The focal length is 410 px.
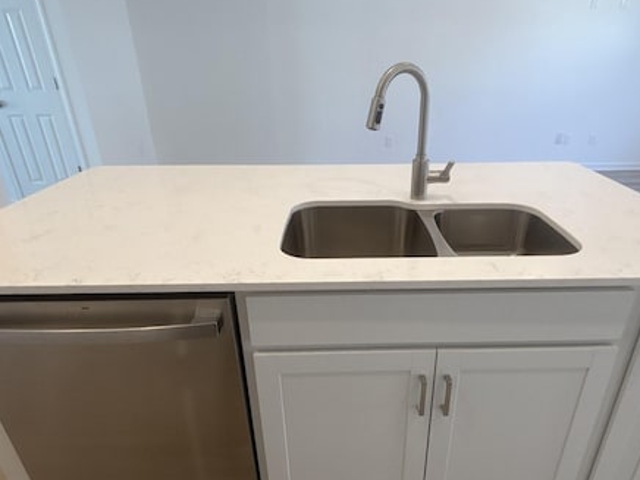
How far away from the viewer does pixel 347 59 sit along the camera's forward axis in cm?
456

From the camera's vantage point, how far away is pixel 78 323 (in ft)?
2.90

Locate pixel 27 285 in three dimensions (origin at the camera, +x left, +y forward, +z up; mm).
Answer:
(562, 835, -92)

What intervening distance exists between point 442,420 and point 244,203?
0.82 metres

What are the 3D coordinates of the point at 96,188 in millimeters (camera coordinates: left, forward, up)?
(736, 1441, 164)

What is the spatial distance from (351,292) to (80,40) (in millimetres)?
3879

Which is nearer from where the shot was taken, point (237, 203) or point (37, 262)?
point (37, 262)

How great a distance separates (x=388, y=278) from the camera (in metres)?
0.80

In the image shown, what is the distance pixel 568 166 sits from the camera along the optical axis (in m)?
1.59

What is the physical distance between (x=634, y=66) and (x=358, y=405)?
556cm

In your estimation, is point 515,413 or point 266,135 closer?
point 515,413

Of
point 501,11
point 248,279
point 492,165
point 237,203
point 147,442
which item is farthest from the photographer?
point 501,11

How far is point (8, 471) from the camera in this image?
110cm

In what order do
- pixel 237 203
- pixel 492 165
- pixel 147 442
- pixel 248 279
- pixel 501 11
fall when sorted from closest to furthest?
pixel 248 279 → pixel 147 442 → pixel 237 203 → pixel 492 165 → pixel 501 11

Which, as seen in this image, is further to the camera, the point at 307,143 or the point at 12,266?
the point at 307,143

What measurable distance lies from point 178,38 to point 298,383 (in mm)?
4436

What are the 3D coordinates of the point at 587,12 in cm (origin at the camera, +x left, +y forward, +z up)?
(-289, 436, 243)

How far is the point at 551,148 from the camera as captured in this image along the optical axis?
493 cm

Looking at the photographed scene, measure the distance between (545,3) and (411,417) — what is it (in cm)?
495

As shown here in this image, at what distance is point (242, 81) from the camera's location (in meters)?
4.63

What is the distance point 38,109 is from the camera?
3923mm

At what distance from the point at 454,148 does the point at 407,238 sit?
13.4 feet

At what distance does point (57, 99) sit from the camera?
3827 millimetres
